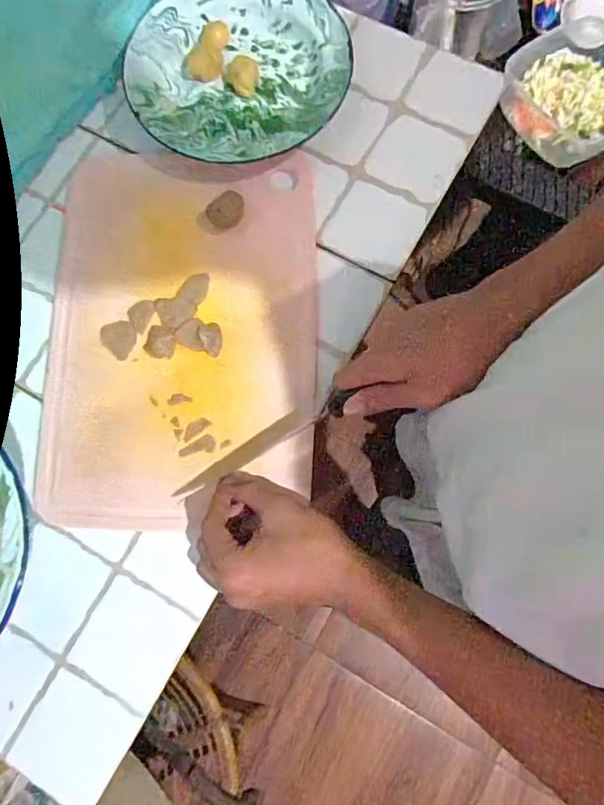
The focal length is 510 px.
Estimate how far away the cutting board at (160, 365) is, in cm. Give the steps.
Opposite edges: (174, 156), (174, 530)
Actual span ≈ 33.3 cm
Apparent span = 530 - 156 = 374 px
Depth = focal length · actual span / apparent span = 510 · 33.3 / 374 = 45.4 cm
